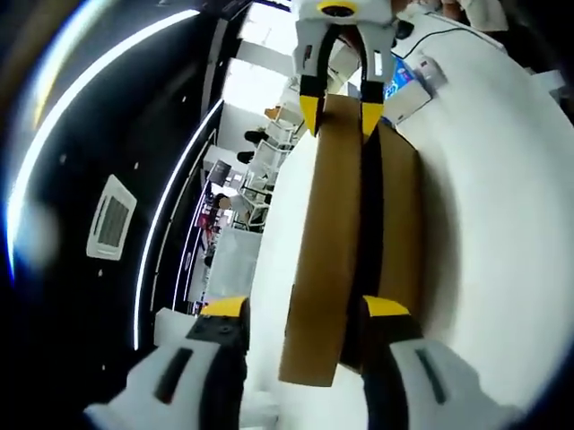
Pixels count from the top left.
The spot at (148, 234) sits 2930mm from the camera.
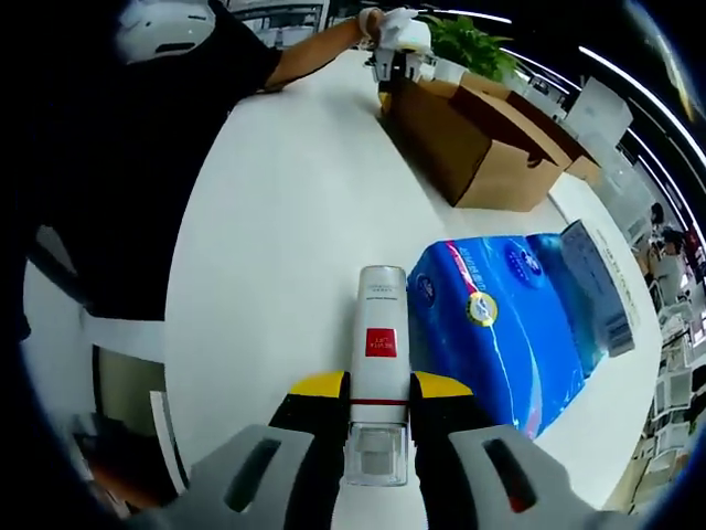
The spot at (523, 101) sits 338mm from the camera.
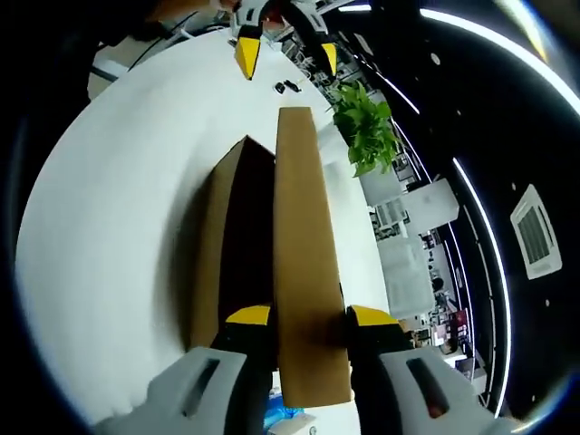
The spot at (287, 296) sits 104mm from the camera.
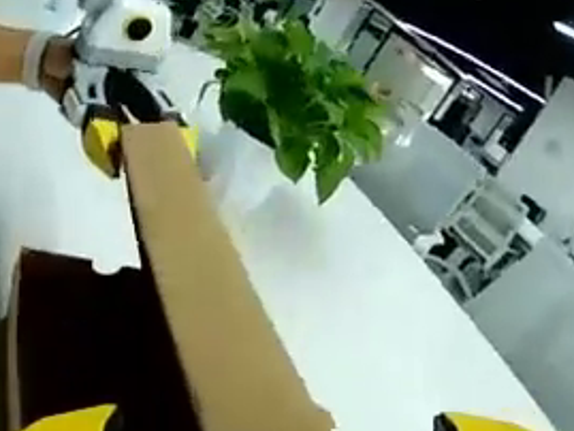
The spot at (547, 154) sits 4962mm from the camera.
